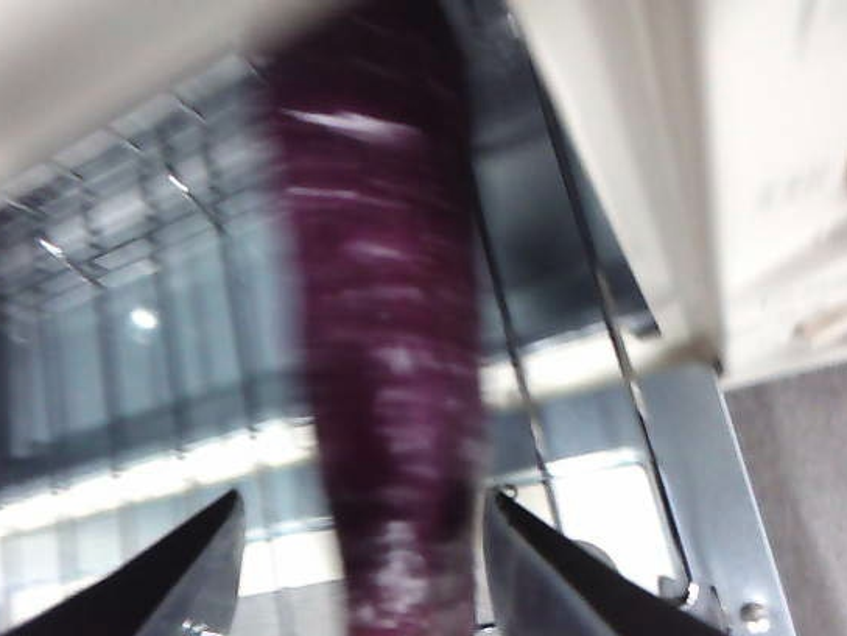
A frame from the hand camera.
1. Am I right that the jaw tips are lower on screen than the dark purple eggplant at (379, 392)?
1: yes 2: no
1: yes
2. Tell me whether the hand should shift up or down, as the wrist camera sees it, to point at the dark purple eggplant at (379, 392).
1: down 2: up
2: up
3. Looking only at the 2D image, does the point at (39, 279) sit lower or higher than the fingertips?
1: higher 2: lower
1: higher
